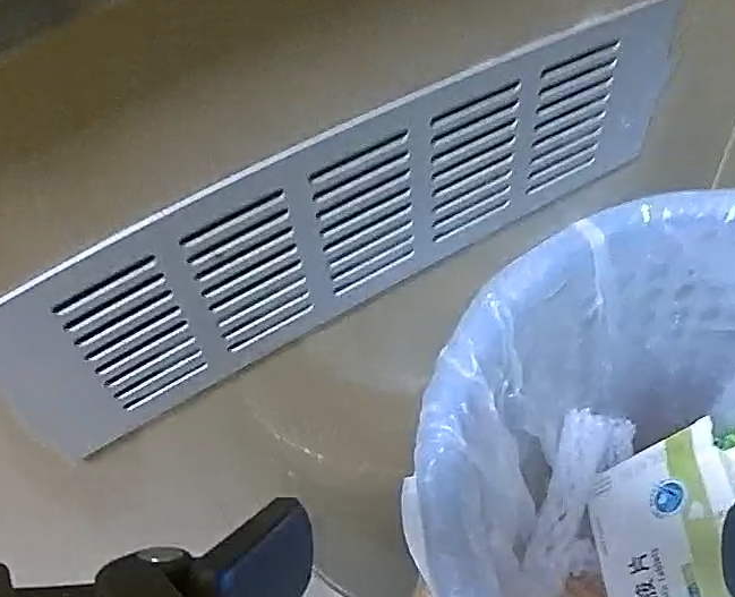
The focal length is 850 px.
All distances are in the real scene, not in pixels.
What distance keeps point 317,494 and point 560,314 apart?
0.135 metres

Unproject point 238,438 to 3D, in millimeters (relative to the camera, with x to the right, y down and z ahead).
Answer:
(-47, 50, 300)

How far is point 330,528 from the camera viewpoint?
1.324ft

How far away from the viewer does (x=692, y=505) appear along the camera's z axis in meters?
0.343

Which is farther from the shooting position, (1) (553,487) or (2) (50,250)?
(1) (553,487)

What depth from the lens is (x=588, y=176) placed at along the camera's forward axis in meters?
0.292

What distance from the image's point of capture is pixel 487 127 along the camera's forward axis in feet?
0.789

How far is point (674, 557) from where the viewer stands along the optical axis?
336 millimetres

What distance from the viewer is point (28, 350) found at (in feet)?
0.689

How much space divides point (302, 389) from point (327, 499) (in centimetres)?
9.8

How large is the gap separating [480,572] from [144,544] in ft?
0.445

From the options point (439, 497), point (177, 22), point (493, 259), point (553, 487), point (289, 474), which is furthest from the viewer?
point (553, 487)

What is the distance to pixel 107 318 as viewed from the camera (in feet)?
0.717

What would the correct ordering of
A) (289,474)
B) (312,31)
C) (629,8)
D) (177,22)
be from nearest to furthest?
(177,22)
(312,31)
(629,8)
(289,474)

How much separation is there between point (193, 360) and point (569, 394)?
0.176m

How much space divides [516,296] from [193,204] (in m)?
0.138

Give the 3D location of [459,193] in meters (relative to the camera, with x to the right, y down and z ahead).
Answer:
(0.028, -0.032, 0.258)

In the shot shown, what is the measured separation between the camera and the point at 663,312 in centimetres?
34.3

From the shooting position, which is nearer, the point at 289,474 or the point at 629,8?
the point at 629,8

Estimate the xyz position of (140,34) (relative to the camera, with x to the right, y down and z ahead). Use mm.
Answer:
(-46, -52, 159)

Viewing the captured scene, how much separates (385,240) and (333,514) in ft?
0.608

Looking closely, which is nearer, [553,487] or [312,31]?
[312,31]

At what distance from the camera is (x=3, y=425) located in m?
0.227
